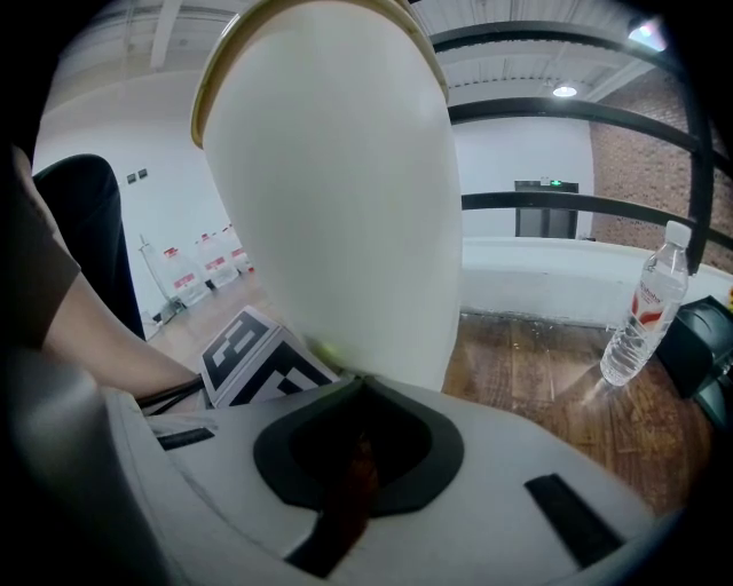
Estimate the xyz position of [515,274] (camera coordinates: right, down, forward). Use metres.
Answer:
(0.344, -0.040, 0.329)

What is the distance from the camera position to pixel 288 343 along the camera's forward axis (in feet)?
0.36

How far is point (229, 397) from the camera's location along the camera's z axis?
7.8cm

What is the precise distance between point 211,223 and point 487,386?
223.0 centimetres

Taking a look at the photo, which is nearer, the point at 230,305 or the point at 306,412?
the point at 306,412

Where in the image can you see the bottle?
(645, 310)

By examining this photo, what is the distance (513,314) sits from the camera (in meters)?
0.36

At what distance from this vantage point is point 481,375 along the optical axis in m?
0.28

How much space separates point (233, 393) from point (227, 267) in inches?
75.59

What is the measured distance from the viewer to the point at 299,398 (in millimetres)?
80

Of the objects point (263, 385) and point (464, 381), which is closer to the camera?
point (263, 385)

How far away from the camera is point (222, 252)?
4.637ft

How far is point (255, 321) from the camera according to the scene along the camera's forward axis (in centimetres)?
12.0

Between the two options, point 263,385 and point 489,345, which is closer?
point 263,385

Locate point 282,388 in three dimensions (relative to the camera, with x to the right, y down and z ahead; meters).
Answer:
(-0.056, 0.065, 0.100)

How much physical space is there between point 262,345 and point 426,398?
103mm

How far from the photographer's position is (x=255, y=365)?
9.3cm

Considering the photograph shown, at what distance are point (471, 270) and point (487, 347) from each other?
18.4 centimetres
